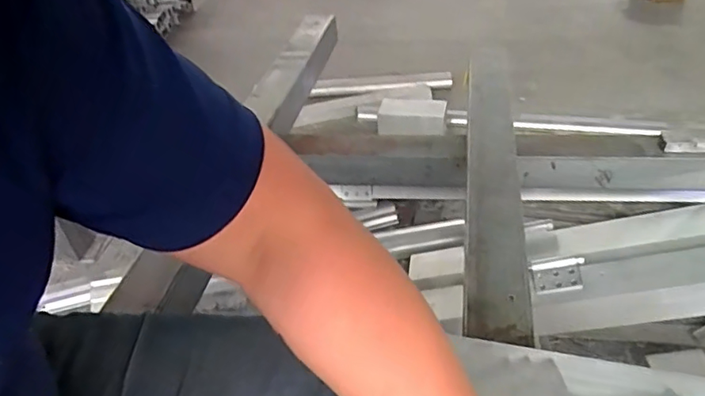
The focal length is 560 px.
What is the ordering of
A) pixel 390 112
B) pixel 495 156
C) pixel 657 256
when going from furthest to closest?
pixel 390 112 → pixel 657 256 → pixel 495 156

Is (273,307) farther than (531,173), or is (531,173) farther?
(531,173)

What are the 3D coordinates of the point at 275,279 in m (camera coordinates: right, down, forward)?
(-0.045, 0.048, 0.332)

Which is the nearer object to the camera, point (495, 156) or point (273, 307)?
point (273, 307)

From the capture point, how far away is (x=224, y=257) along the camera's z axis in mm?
333

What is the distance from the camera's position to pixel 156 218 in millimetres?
293

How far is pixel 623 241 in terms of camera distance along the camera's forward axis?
1.106 m

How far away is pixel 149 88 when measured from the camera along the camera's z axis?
10.57 inches

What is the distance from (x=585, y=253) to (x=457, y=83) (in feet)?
3.221

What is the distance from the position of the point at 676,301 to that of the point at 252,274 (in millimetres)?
880

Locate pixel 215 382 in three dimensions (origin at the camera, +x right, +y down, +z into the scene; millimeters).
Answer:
(-117, 158, 481)

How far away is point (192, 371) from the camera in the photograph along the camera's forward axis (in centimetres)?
48.4

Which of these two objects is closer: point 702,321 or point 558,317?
point 558,317

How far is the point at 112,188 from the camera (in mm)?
271

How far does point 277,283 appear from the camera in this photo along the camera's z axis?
33.2cm

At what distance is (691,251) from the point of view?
1.000 meters

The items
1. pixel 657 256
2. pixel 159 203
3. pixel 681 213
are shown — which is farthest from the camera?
pixel 681 213

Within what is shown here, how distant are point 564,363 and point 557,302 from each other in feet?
1.669

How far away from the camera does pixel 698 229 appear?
1.066m

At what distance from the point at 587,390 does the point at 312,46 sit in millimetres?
1027

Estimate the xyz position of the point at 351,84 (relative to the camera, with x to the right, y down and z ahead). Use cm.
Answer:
(-0.4, -39.5, 196.0)

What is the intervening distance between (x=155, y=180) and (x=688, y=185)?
1.115 metres

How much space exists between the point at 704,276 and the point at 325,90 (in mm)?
1323
